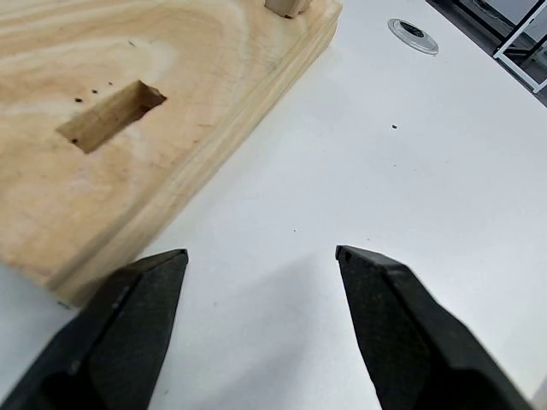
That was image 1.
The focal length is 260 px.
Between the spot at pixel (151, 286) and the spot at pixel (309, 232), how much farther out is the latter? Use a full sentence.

How much farther the spot at pixel (309, 232) is than the spot at pixel (151, 286) from the camera: 61 millimetres.

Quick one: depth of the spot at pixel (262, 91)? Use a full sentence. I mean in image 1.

The spot at pixel (262, 91) appears at a camera distance of 132 millimetres.

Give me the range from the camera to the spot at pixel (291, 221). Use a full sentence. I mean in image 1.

The spot at pixel (291, 221) sits 133 millimetres from the camera.

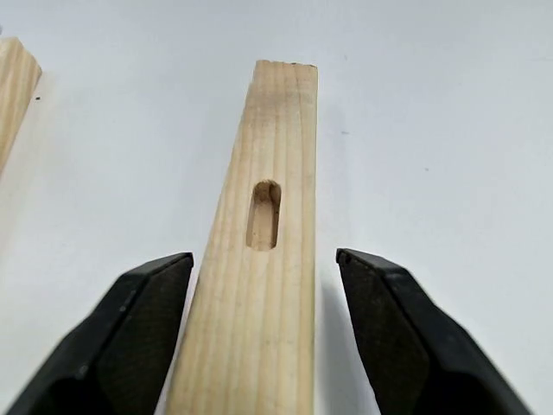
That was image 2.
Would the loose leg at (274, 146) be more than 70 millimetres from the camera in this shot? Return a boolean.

true

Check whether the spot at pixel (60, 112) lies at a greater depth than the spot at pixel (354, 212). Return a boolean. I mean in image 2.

true

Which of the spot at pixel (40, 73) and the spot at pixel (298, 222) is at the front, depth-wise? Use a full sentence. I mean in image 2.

The nearer to the camera, of the spot at pixel (40, 73) and the spot at pixel (298, 222), is the spot at pixel (298, 222).

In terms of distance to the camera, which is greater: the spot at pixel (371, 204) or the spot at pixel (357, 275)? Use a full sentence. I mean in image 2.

Comparing the spot at pixel (357, 275) and the spot at pixel (371, 204), the more distant object is the spot at pixel (371, 204).

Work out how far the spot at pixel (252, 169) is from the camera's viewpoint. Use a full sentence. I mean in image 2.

The z-distance from the camera to the spot at pixel (252, 169) is 109 millimetres.

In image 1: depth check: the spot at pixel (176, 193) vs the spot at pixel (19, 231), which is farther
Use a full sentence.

Of the spot at pixel (176, 193) and the spot at pixel (19, 231), the one with the larger depth is the spot at pixel (176, 193).

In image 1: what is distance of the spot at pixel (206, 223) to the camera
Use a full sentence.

Seen from the camera, the spot at pixel (206, 223) lies at a depth of 121 millimetres.

